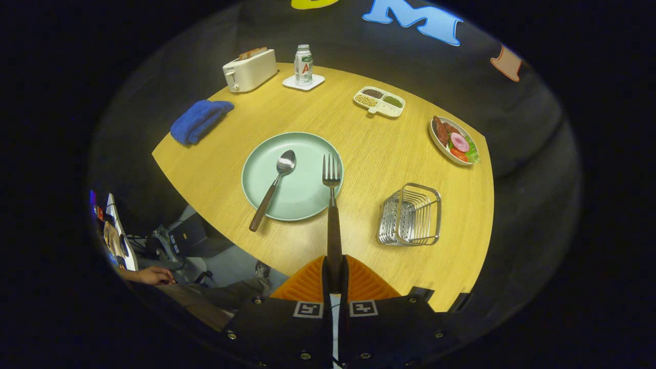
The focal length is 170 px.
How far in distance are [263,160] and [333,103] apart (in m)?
0.299

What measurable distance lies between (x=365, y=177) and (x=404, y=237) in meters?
0.160

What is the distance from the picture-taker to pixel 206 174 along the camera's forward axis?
1.056 feet

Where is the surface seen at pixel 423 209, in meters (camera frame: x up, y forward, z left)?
(-0.045, 0.318, -0.194)

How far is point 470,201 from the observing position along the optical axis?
0.339 m

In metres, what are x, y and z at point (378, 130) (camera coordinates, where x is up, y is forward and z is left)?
(0.186, 0.413, -0.125)

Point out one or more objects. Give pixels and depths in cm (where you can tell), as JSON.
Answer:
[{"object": "spoon", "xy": [274, 187], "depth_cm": 29.8}, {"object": "table", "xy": [369, 154], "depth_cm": 37.6}, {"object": "plate", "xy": [302, 197], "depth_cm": 31.5}, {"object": "wire cutlery holder", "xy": [410, 215]}]

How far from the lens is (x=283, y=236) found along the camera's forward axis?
0.283 meters

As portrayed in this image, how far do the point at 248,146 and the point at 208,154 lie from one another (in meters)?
0.124

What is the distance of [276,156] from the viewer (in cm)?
34.9

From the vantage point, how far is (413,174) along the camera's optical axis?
0.361 metres

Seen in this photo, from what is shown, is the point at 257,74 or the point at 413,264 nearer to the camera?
the point at 413,264

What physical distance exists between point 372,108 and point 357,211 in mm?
348

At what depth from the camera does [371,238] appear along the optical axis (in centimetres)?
29.2

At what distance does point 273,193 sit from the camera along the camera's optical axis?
0.966 feet

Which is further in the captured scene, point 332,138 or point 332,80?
point 332,80

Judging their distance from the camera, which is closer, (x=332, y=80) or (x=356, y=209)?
(x=356, y=209)

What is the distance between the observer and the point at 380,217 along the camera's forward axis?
0.310m
